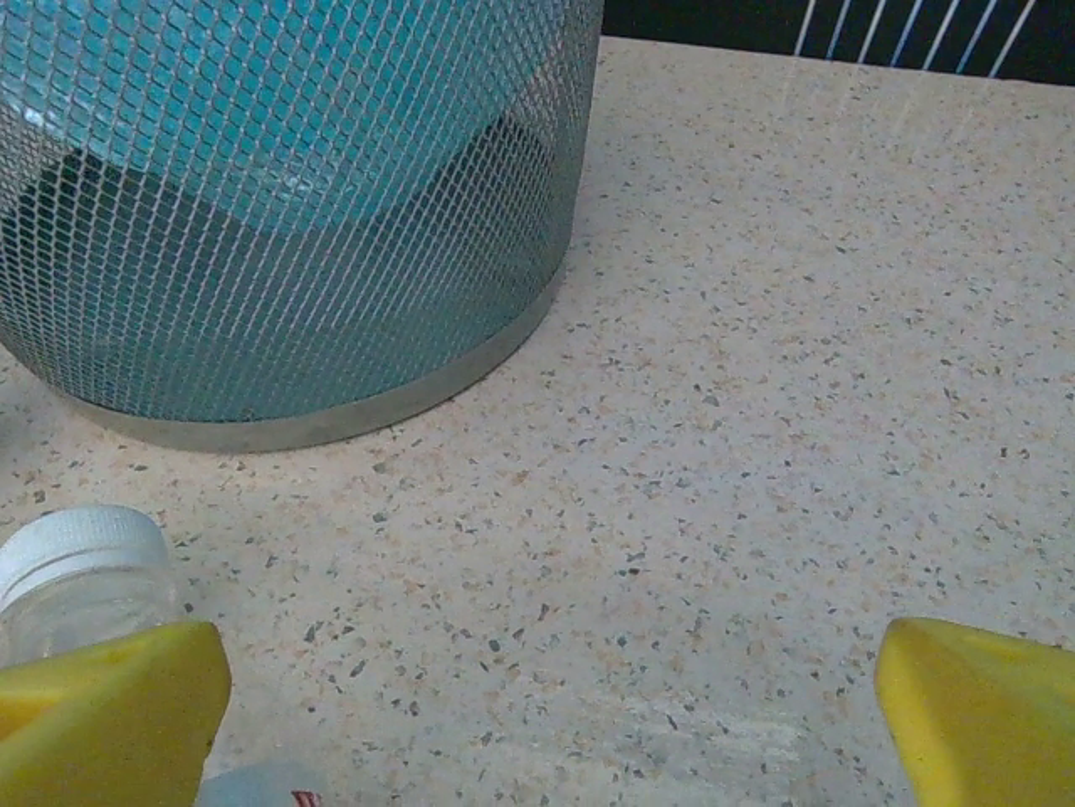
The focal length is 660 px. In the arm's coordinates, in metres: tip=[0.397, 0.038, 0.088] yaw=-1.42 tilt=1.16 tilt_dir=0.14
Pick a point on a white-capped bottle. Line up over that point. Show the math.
White-capped bottle: pixel (76, 574)
Where the gripper would land: (536, 772)
Gap right in the image ≈ -0.095 m
Gap up in the image ≈ 0.027 m
Image right, in the arm's axes = (cos(yaw), sin(yaw)) = (cos(-1.42), sin(-1.42)) = (0.150, -0.989)
Image up, in the arm's axes = (-sin(yaw), cos(yaw)) = (0.989, 0.150)
Move = gap right · image right + gap up · image up = -0.095 · (0.150, -0.989) + 0.027 · (0.989, 0.150) = (0.012, 0.098) m
New position = tip + move = (0.397, 0.038) + (0.012, 0.098) = (0.409, 0.136) m
Distance to move = √(0.012² + 0.098²) = 0.099 m
Lined up to begin with (within 0.02 m)? 0.099 ≥ 0.02, so no
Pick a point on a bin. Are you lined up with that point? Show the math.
Bin: pixel (304, 221)
Where the gripper would land: (536, 772)
Gap right in the image ≈ -0.056 m
Gap up in the image ≈ 0.097 m
Image right, in the arm's axes = (cos(yaw), sin(yaw)) = (cos(-1.42), sin(-1.42)) = (0.150, -0.989)
Image up, in the arm's axes = (-sin(yaw), cos(yaw)) = (0.989, 0.150)
Move = gap right · image right + gap up · image up = -0.056 · (0.150, -0.989) + 0.097 · (0.989, 0.150) = (0.088, 0.070) m
New position = tip + move = (0.397, 0.038) + (0.088, 0.070) = (0.485, 0.108) m
Distance to move = √(0.088² + 0.070²) = 0.112 m
Lined up (within 0.02 m)? 0.112 ≥ 0.02, so no
